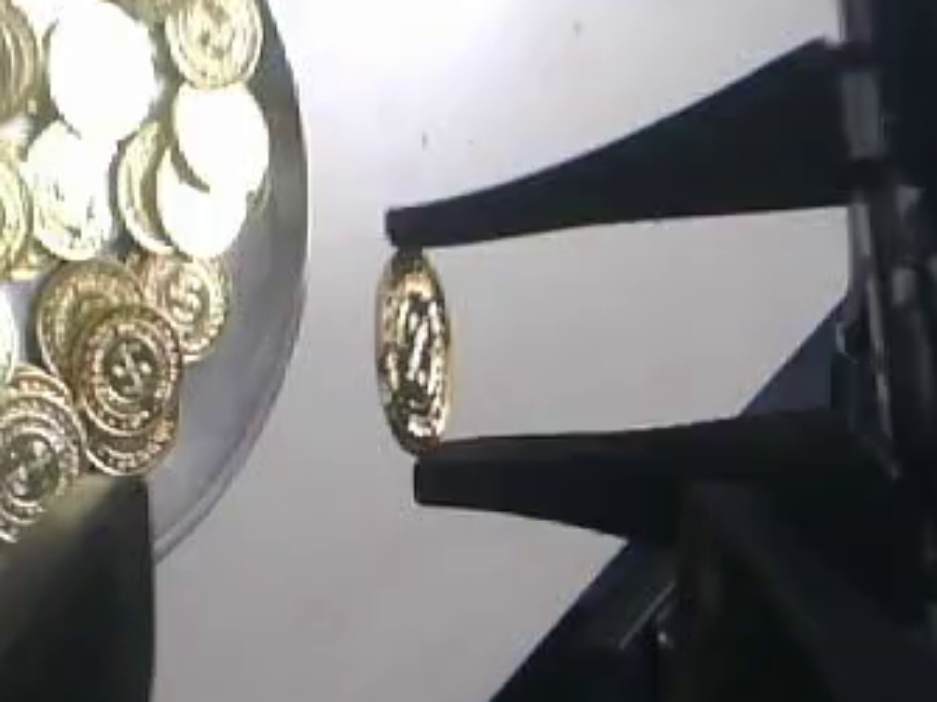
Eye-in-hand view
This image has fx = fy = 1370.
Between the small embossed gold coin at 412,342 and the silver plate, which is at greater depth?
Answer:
silver plate
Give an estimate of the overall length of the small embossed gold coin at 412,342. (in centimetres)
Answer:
3.5
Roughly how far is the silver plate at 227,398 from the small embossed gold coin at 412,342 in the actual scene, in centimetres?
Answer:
14.8
